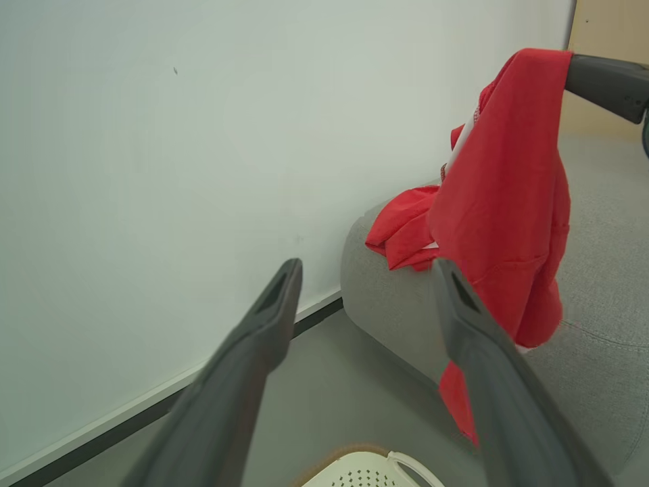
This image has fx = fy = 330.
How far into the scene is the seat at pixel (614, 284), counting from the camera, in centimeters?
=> 37.8 cm
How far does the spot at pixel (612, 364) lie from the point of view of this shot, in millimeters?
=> 332 mm
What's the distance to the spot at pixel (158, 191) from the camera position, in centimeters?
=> 55.0 cm
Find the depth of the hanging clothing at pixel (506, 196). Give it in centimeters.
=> 21.8 cm
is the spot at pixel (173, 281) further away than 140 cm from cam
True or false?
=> false
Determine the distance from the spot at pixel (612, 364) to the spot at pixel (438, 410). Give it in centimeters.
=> 35.1 cm
